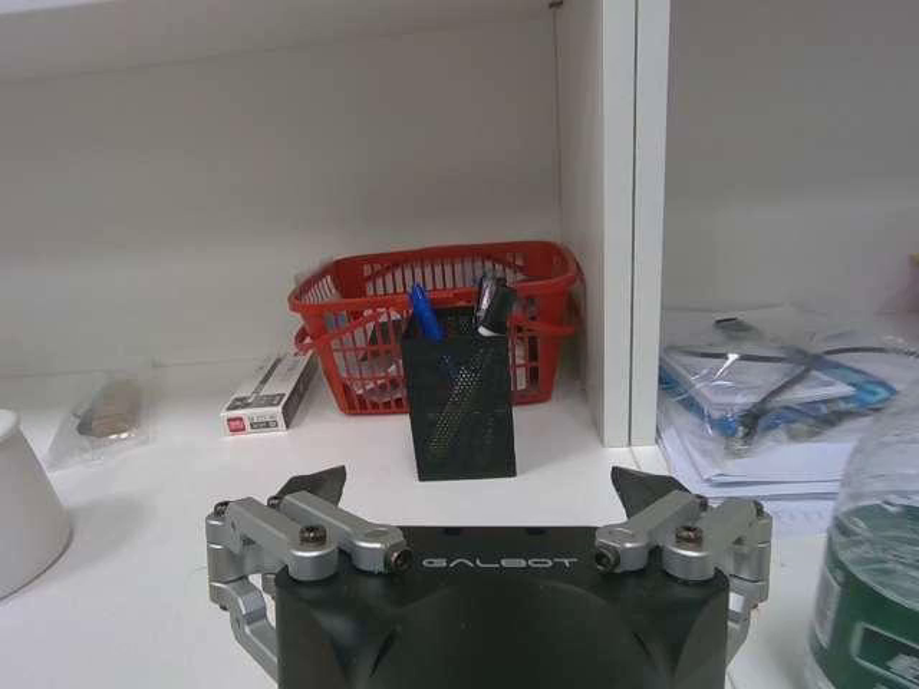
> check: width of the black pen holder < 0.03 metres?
no
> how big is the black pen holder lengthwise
About 0.128 metres.
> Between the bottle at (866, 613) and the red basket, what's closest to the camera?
The bottle is closer to the camera.
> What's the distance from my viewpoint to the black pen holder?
Roughly 0.373 metres.
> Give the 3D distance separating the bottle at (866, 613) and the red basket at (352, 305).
About 0.362 metres apart.
